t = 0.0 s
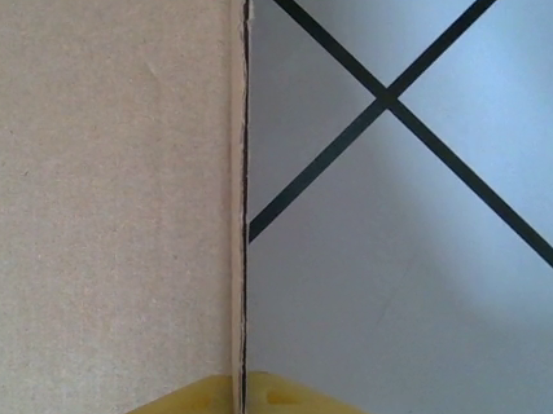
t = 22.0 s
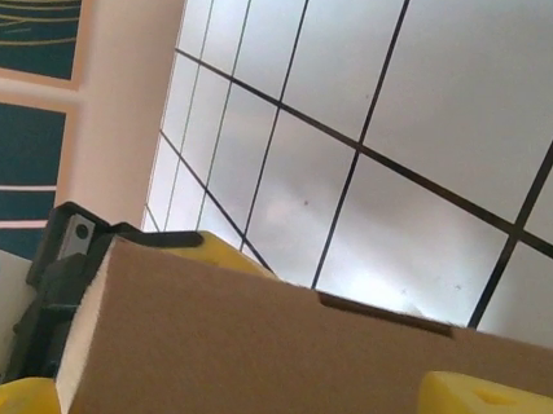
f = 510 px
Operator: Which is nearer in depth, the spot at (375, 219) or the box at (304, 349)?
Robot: box at (304, 349)
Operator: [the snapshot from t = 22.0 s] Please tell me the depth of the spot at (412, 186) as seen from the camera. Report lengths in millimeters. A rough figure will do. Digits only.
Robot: 228
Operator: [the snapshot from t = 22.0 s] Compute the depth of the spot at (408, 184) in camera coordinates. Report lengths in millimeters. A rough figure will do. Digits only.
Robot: 230
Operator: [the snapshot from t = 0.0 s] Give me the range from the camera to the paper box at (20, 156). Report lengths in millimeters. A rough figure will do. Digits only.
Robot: 129
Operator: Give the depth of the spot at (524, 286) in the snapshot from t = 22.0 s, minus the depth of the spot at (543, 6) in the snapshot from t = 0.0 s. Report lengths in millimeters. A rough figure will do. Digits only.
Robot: 29
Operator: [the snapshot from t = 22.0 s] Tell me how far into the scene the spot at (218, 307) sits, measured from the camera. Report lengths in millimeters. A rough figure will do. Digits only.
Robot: 98
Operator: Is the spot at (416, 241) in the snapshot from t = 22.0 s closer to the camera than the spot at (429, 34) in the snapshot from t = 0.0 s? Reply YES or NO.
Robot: NO
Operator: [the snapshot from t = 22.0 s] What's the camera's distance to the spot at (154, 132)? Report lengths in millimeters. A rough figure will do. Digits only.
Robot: 685
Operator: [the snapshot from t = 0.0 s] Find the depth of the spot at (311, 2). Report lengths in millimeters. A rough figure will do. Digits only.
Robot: 143
